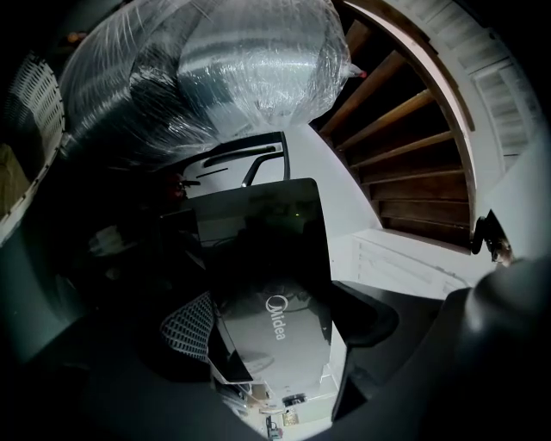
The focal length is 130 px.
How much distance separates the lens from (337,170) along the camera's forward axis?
1.45m

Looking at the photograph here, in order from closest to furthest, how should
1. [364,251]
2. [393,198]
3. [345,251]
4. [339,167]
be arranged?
[393,198] → [339,167] → [364,251] → [345,251]

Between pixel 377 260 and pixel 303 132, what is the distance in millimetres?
2294

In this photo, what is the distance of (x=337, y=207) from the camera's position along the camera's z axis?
61.03 inches

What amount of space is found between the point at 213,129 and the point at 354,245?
108.49 inches

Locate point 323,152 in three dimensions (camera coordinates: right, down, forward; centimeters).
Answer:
(60.4, -81.9, 140.8)

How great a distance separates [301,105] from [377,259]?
8.165 feet

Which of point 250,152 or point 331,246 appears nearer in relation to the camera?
point 250,152

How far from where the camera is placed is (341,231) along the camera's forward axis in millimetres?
1632

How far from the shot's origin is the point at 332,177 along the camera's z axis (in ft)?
4.82

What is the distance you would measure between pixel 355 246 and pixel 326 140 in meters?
2.00

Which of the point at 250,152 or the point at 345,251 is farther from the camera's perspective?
the point at 345,251

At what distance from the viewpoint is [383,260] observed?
168.0 cm

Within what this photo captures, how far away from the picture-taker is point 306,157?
1.42 meters

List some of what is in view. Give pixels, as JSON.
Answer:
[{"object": "Midea logo", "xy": [277, 314]}]

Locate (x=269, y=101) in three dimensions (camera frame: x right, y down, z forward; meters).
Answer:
(-0.011, -0.324, 0.282)

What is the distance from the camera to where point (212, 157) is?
31.63 inches

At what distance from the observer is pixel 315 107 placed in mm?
344
